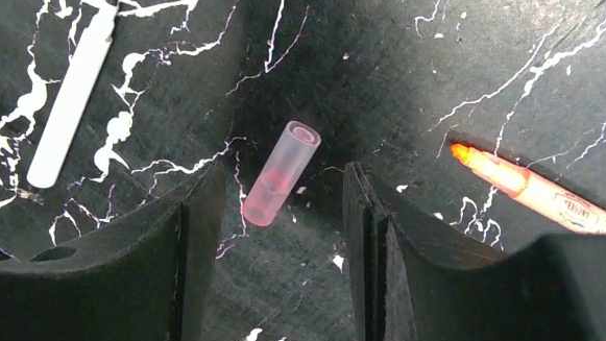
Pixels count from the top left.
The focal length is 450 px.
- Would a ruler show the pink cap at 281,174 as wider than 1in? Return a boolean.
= False
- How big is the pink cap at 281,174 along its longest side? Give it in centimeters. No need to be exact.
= 4
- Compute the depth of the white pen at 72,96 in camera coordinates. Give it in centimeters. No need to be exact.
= 16
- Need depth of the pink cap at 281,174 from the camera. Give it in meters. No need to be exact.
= 0.15
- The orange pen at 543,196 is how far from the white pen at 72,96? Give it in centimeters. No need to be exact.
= 16
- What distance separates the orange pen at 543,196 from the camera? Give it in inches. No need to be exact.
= 6
